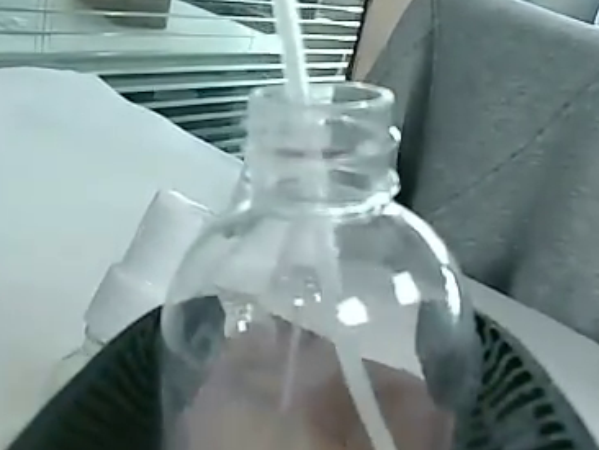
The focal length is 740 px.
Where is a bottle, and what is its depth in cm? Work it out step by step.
Position in the image: (319, 344)
Endpoints: (162, 340), (477, 340)
Size in the image = 477 - 162 = 315 px
True size ≈ 4.8 cm
Depth = focal length × true size / size in the image = 740 × 4.8 / 315 = 11.3 cm
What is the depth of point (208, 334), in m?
0.108
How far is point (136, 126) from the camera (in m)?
0.633
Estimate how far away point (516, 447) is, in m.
0.097
